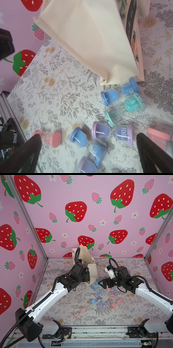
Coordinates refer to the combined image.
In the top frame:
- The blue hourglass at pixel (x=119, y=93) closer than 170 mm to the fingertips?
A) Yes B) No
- B
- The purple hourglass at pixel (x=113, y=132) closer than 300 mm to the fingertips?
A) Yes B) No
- A
